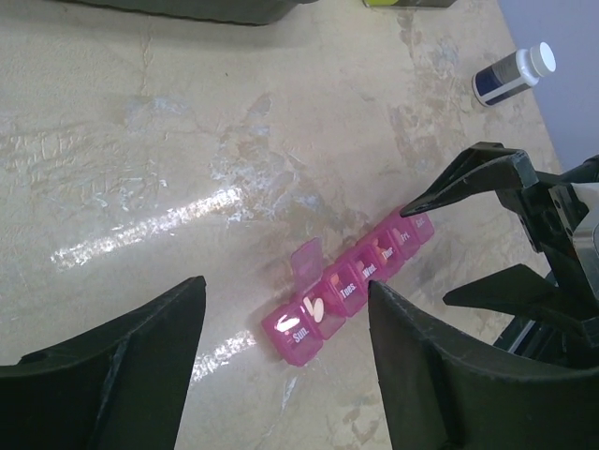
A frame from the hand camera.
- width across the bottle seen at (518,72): 5.0 cm
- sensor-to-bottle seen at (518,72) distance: 45.3 cm
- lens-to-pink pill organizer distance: 31.8 cm
